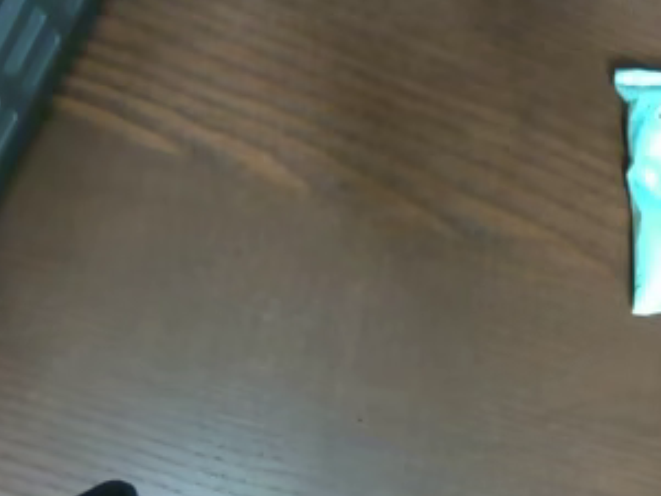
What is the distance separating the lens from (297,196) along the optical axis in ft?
1.177

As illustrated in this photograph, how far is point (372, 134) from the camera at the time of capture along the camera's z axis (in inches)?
14.29

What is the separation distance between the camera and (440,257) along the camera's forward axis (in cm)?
35.7

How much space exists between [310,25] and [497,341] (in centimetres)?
18.4

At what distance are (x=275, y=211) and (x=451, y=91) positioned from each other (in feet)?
0.355

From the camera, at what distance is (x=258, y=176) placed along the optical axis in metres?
0.360

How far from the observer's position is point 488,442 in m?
0.348

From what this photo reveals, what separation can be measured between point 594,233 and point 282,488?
20.2 cm

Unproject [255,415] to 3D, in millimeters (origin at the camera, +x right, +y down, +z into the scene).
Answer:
(-33, 79, 348)

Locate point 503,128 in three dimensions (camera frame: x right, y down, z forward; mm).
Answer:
(91, -63, 365)

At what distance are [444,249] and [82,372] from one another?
0.578 feet

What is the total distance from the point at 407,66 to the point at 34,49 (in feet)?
0.537

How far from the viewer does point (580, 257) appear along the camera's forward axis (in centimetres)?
35.9

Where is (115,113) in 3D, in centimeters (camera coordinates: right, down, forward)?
(-9.7, -6.3, 36.1)

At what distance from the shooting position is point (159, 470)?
0.344 meters

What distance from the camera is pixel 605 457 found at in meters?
0.347

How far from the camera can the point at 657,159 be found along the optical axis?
34.2 centimetres
